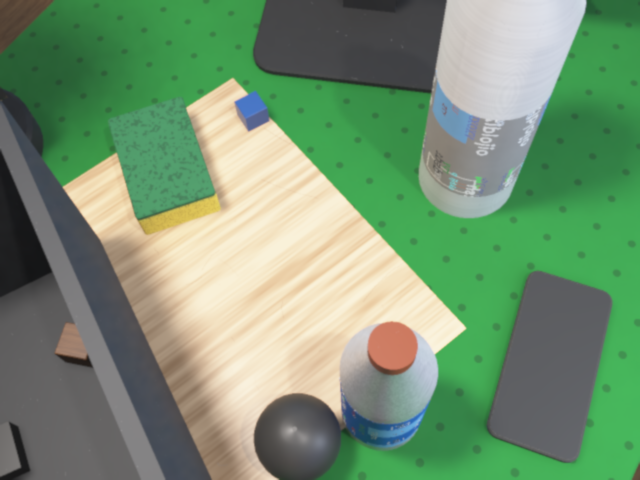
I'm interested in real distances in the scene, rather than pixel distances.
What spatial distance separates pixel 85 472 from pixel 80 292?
9.24 inches

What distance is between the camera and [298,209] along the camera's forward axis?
681 mm

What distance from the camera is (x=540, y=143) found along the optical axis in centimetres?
70.2

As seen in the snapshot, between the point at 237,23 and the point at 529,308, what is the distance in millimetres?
420

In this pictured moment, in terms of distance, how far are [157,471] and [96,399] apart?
0.850ft

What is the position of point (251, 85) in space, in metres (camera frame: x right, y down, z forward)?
(-0.069, -0.156, 0.743)

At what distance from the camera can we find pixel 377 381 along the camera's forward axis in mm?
458

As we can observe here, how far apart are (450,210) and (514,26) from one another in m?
0.237

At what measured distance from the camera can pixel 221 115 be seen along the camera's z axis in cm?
72.9

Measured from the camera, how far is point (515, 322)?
620mm

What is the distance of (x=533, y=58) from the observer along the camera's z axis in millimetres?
470

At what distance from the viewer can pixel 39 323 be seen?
2.095 ft

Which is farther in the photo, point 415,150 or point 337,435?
point 415,150

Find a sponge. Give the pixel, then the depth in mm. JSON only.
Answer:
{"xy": [163, 166], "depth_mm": 663}

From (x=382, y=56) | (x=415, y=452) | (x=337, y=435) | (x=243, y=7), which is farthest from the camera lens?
(x=243, y=7)

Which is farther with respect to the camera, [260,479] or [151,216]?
[151,216]

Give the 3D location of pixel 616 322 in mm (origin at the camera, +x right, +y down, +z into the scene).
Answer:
(251, 70, 624)

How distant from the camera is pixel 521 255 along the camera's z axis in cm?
65.3

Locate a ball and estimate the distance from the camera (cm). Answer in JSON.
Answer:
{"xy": [297, 437], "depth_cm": 52.7}
